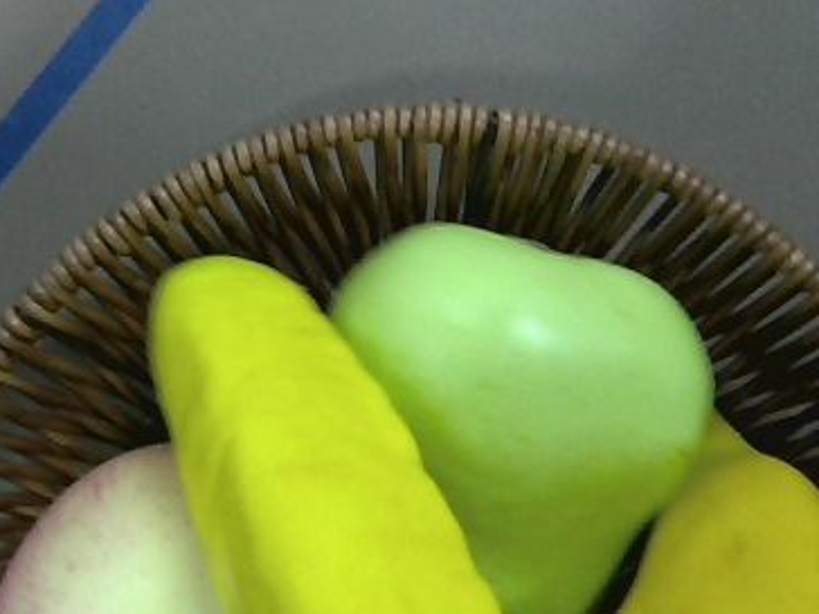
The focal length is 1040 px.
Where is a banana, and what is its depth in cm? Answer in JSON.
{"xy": [356, 599], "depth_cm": 13.9}
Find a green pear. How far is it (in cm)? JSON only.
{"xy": [547, 378], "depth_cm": 18.2}
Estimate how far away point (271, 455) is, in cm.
16.2
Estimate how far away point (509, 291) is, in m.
0.19
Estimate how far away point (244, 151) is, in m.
0.22
